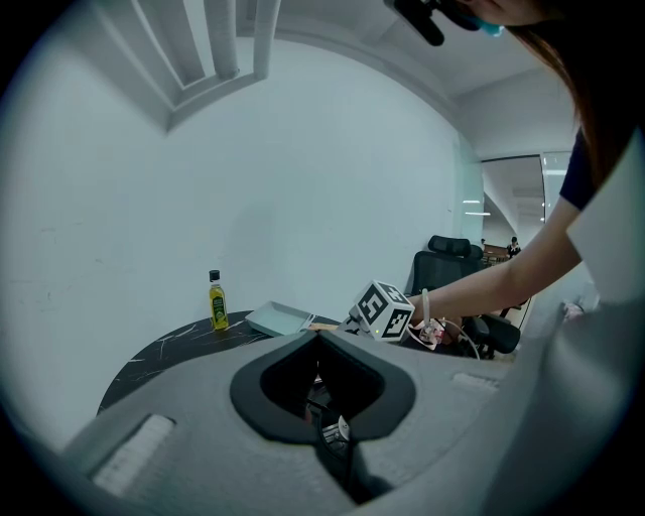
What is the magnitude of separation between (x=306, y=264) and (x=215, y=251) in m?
0.511

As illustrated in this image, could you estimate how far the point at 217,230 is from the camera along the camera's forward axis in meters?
0.695

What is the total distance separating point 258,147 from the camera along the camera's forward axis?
67.3 cm

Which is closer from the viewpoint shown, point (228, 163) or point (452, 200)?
point (228, 163)

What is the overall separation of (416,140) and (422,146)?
87mm

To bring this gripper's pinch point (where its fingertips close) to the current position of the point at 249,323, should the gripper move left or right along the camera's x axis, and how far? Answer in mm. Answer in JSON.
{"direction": "left", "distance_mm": 257}

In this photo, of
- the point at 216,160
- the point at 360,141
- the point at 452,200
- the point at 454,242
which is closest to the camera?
the point at 216,160

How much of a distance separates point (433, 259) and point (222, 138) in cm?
169.6

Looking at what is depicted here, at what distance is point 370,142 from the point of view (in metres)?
0.854

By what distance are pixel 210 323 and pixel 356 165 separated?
1.106 metres

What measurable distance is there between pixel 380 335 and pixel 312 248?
69.6 cm

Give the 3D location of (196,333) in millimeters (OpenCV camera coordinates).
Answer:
(-419, 260, 399)

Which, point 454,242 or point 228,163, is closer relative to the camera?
point 228,163

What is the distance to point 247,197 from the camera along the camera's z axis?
712 millimetres

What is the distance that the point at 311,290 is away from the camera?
3.047 feet

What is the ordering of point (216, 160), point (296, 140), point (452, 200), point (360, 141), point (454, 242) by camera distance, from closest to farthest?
point (216, 160), point (296, 140), point (360, 141), point (454, 242), point (452, 200)

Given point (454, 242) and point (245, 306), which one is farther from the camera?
point (454, 242)

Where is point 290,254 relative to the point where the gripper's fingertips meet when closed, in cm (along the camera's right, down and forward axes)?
(-17.1, -6.4, 73.2)

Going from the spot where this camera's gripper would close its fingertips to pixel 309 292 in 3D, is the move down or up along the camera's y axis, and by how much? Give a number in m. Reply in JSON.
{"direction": "down", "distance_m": 0.173}

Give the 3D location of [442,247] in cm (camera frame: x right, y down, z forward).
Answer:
(105.6, -7.7, 109.8)

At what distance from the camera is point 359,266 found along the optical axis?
3.302 ft

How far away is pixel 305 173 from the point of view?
77.8 centimetres

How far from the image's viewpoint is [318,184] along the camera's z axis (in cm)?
81.2

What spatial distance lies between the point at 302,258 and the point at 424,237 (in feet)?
3.560

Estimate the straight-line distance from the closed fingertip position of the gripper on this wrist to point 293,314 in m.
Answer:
0.535

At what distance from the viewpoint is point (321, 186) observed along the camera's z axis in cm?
82.0

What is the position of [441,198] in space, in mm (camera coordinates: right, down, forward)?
(1182, -567, 1189)
